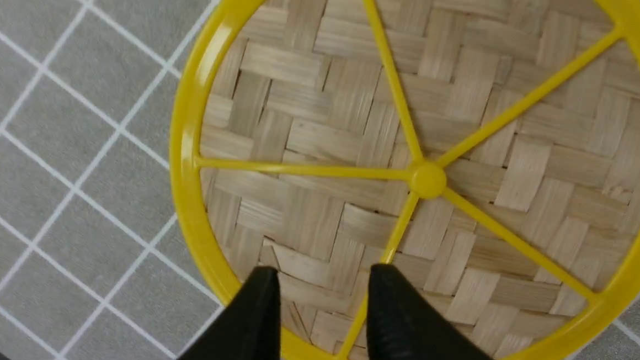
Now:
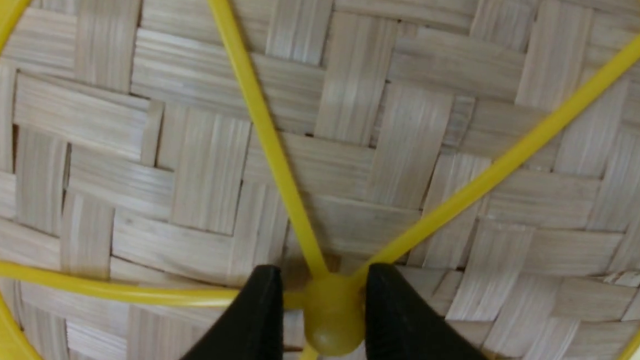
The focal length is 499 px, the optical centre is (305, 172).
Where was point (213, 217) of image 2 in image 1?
[353, 122]
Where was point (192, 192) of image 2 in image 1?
[341, 108]
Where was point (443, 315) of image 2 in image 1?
[493, 200]
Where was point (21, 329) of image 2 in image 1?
[206, 209]
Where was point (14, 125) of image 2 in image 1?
[239, 70]
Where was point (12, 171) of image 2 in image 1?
[232, 98]
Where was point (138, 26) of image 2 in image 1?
[322, 16]
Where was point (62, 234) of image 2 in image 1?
[256, 136]
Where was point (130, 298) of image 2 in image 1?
[292, 178]
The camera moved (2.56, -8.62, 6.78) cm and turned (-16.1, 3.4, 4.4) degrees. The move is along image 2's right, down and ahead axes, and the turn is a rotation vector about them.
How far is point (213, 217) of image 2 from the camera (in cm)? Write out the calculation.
In image 1: (353, 122)
Lens distortion: small
With the camera's turn undone = (353, 122) rotated by (16.1, -3.4, -4.4) degrees = (316, -30)
Shift in y = -30 − 217 = -247 px
Pixels from centre = -30 − 172 = -202 px
Depth = (focal length × move down − pixels from centre × move ahead) ÷ shift = (499 × (-8.62) − (-202) × 6.78) ÷ (-247) = (-4301.38 − (-1369.56)) ÷ (-247) = -2931.82 ÷ (-247) = 11.9 cm
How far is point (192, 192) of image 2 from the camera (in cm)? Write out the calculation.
In image 1: (341, 108)
Lens distortion: small
With the camera's turn undone = (341, 108) rotated by (16.1, -3.4, -4.4) degrees = (302, -45)
Shift in y = -45 − 192 = -237 px
Pixels from centre = -45 − 172 = -217 px
Depth = (focal length × move down − pixels from centre × move ahead) ÷ shift = (499 × (-8.62) − (-217) × 6.78) ÷ (-237) = (-4301.38 − (-1471.26)) ÷ (-237) = -2830.12 ÷ (-237) = 11.9 cm
